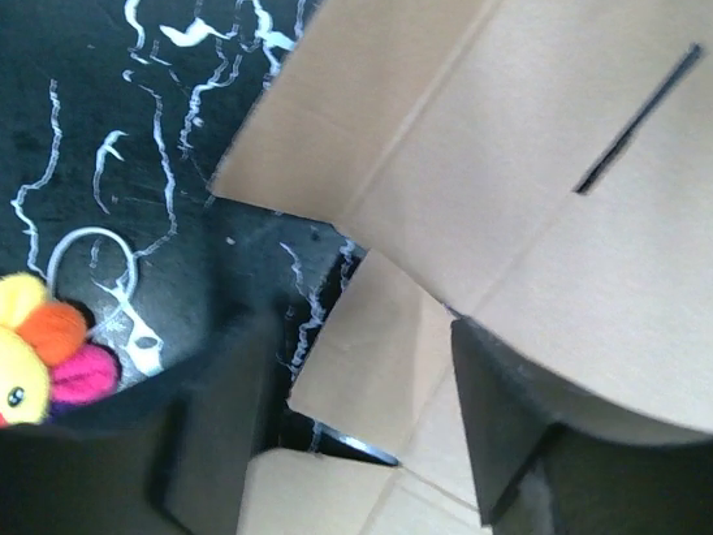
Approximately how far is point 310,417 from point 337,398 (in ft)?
0.037

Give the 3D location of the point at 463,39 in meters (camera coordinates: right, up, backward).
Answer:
(0.038, 0.080, -0.176)

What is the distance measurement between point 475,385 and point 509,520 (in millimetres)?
30

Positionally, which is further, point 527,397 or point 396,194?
point 396,194

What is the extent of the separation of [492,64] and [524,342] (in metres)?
0.102

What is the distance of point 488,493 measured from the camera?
101mm

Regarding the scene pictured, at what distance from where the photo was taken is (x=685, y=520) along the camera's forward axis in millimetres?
45

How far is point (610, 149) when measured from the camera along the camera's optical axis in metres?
0.172

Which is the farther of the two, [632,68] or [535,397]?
[632,68]

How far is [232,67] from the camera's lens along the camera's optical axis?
0.177 meters

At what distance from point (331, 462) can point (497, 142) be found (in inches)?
5.06

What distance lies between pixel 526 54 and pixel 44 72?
163mm

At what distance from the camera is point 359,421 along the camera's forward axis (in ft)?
0.595

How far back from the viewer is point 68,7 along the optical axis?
6.58 inches

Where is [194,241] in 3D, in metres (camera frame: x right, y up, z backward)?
(-0.055, 0.009, -0.173)

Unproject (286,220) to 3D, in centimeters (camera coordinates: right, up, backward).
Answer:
(-2.4, 1.7, -18.0)

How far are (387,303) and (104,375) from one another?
9.6 centimetres

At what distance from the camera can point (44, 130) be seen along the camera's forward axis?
0.541 feet

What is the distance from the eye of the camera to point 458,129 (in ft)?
0.592

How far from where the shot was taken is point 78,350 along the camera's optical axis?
161 mm
